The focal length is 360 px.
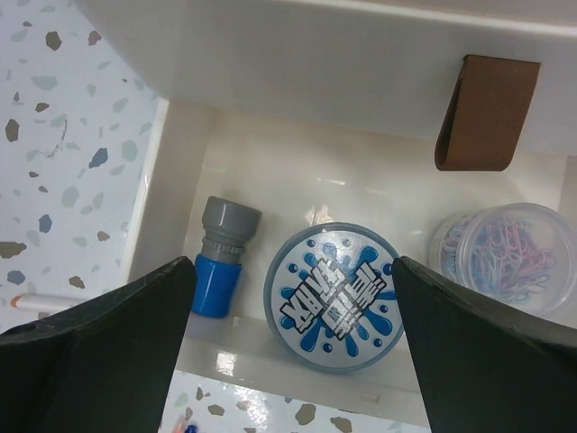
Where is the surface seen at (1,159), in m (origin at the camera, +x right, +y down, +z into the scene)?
(-0.265, -0.056, 0.315)

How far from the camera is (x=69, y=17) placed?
1.081 ft

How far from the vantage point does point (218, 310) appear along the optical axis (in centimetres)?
19.7

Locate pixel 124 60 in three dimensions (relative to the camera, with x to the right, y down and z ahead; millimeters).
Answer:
(-65, -61, 134)

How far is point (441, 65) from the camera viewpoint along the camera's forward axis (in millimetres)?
102

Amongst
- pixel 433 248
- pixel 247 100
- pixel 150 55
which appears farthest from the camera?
pixel 433 248

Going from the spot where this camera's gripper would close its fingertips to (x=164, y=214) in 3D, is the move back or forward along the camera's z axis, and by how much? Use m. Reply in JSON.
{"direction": "forward", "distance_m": 0.030}

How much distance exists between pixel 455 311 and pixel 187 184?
0.162 meters

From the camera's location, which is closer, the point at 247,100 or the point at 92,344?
the point at 92,344

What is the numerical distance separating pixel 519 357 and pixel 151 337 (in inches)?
3.72

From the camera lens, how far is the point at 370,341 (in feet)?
0.494

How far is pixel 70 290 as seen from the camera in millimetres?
302

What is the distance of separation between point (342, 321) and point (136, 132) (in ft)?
0.863

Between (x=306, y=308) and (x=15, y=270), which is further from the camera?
(x=15, y=270)

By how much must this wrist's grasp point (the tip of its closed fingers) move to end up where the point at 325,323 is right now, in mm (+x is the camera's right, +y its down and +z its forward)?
(14, 25, 2)

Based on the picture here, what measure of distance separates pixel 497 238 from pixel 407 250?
0.055m

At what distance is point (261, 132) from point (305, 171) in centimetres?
3.8

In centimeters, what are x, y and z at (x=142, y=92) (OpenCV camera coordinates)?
(-14.0, -11.8, 32.1)

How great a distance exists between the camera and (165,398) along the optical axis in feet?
0.384

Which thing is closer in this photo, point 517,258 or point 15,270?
point 517,258

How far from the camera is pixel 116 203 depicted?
310mm

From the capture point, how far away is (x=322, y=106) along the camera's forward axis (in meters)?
0.139

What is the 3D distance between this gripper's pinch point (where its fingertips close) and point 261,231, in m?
0.076

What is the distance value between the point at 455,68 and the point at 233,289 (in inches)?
6.03

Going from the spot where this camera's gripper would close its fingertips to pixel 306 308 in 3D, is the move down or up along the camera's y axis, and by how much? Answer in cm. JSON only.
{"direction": "down", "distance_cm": 1.9}

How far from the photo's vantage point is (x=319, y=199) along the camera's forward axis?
224 mm

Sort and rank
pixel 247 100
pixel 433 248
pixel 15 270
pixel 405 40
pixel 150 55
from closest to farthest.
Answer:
1. pixel 405 40
2. pixel 150 55
3. pixel 247 100
4. pixel 433 248
5. pixel 15 270
